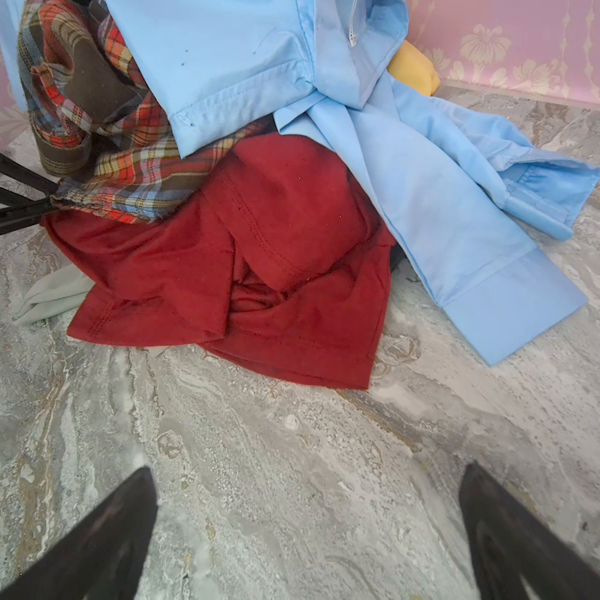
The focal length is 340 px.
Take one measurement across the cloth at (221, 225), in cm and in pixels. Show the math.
True size ≈ 15.1 cm
Edge pixels: (199, 343), (238, 144)
Apparent size = √((238 - 199)² + (343 - 144)²) = 203 px
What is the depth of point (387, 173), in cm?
25.9
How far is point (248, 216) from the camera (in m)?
0.269
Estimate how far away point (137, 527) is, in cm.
8.6
